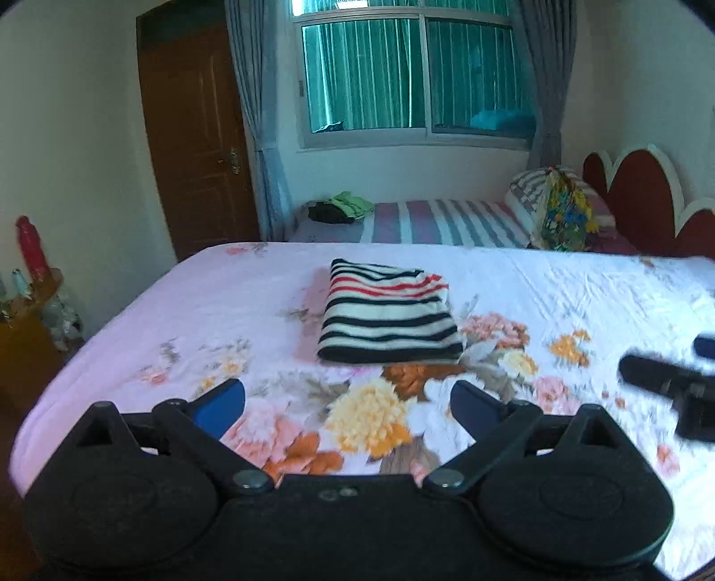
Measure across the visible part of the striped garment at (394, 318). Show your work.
Real span ≈ 20.9 cm
Edge pixels: (325, 308), (456, 327)
Span in the image = √((456 - 325)² + (327 - 308)²) = 132 px
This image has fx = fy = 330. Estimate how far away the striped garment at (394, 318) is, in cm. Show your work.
Distance = focal length × real span / span in the image = 330 × 20.9 / 132 = 52.2 cm
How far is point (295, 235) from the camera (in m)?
1.686
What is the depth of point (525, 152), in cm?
180.4
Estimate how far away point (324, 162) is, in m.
2.033
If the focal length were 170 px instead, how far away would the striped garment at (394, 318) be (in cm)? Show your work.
Distance = focal length × real span / span in the image = 170 × 20.9 / 132 = 26.9 cm
